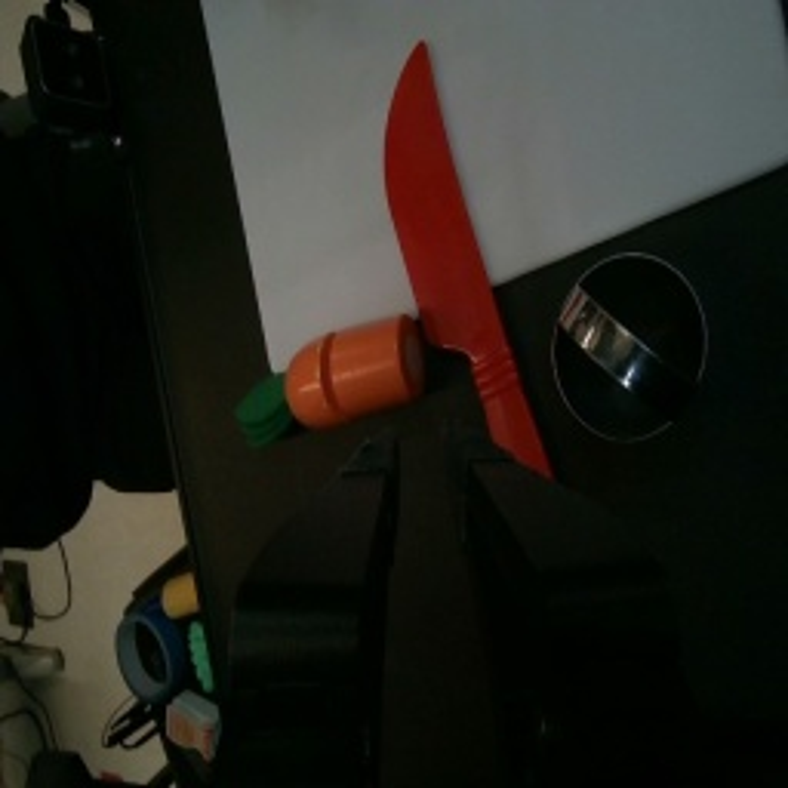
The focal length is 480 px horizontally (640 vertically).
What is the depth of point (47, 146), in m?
0.624
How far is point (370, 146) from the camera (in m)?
0.259
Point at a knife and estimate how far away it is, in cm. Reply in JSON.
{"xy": [444, 263], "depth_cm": 24.2}
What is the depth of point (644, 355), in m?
0.155
